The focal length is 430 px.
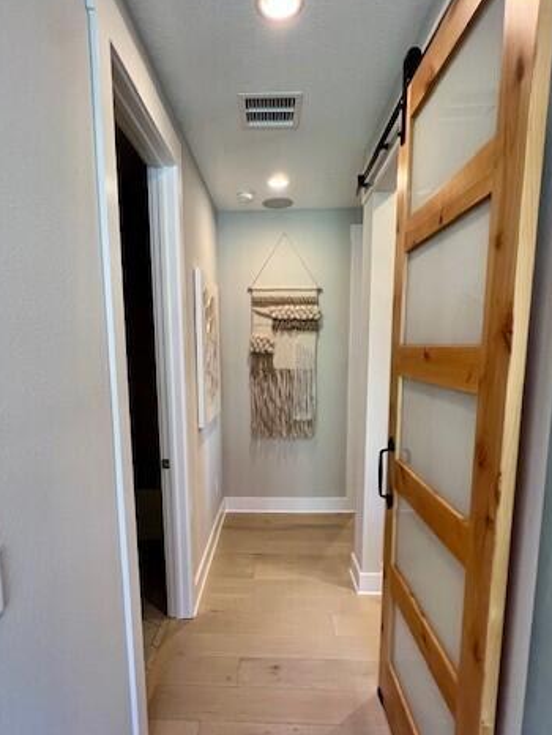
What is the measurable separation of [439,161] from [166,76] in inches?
46.2

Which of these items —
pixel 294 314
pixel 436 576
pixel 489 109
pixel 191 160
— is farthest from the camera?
pixel 294 314

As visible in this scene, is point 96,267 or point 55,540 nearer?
point 55,540

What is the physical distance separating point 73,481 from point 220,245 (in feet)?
9.54

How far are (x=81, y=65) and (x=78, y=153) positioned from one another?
221 millimetres

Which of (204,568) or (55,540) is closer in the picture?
(55,540)

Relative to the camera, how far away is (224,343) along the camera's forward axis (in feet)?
12.0

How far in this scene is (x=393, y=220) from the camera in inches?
94.2

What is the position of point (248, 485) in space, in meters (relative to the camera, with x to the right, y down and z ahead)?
(-0.25, 1.06, 3.73)

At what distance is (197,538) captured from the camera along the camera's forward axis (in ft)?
8.18

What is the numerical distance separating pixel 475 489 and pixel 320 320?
274 cm

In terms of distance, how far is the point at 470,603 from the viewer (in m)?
0.98

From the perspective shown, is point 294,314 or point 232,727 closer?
point 232,727

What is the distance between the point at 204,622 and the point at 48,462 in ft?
5.85

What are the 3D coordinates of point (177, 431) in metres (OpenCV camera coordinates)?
(-0.50, 0.33, 2.13)

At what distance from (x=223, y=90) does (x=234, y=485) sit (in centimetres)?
285

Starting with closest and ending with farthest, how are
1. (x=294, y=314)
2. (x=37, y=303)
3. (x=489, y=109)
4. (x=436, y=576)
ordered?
(x=37, y=303) < (x=489, y=109) < (x=436, y=576) < (x=294, y=314)

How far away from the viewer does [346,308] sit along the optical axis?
3657 mm

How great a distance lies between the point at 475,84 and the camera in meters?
1.12

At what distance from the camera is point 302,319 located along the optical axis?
3.59 meters

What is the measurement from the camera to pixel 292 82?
6.13 feet

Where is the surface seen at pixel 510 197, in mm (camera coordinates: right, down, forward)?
(454, -322, 892)

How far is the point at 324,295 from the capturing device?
365 centimetres
